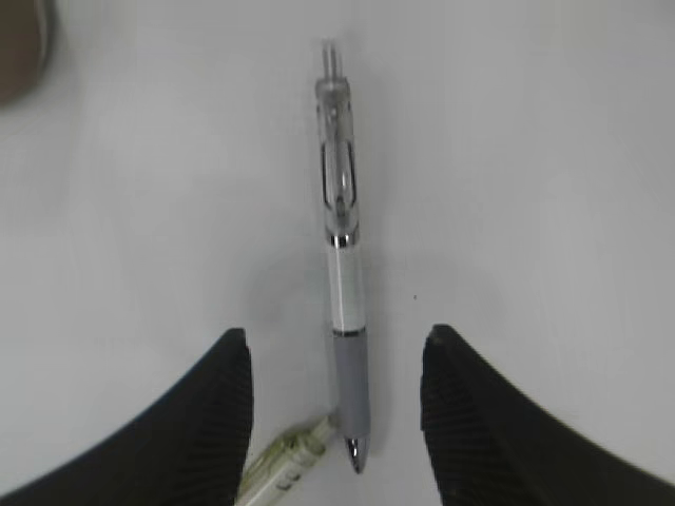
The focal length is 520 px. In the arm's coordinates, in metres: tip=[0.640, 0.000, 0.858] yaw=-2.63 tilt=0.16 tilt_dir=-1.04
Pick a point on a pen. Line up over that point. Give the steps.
Pen: at (333, 110)
Spot straight below the gripper: (331, 264)
Gap right in the picture: about 0.001 m
Gap up in the picture: about 0.050 m
Picture right, in the arm's axes = (cos(yaw), sin(yaw)) = (cos(-2.63), sin(-2.63)) = (-0.872, -0.490)
Picture up, in the arm's axes = (-sin(yaw), cos(yaw)) = (0.490, -0.872)
Move = gap right * picture right + gap up * picture up = 0.001 * (-0.872, -0.490) + 0.050 * (0.490, -0.872) = (0.024, -0.044) m
New position = tip + move = (0.640, 0.000) + (0.024, -0.044) = (0.664, -0.044) m
Distance to move = sqrt(0.024^2 + (-0.044)^2) = 0.050 m
Lined up before moving (within 0.02 m)? 0.050 >= 0.02, so no
